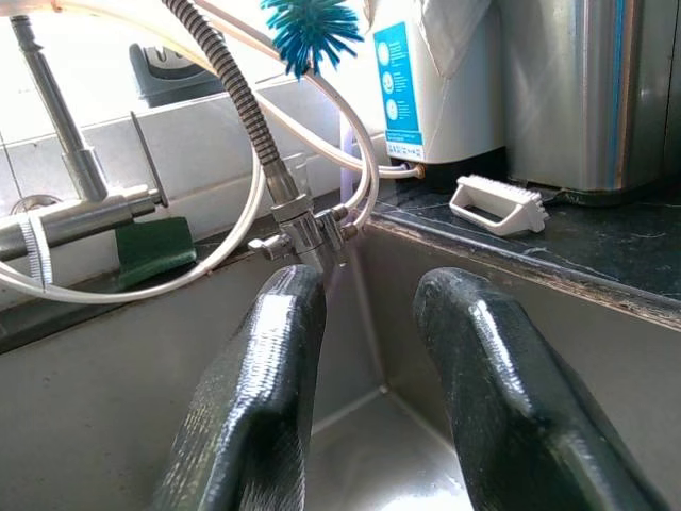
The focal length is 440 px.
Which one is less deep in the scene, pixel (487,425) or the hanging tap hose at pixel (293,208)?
Pixel (487,425)
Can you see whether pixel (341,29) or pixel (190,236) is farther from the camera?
Pixel (190,236)
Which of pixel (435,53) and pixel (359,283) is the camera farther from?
Pixel (359,283)
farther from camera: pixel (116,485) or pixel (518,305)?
Pixel (116,485)
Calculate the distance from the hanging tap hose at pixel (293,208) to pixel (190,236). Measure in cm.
18.0 centimetres
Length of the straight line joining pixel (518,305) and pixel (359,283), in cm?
37.4 centimetres
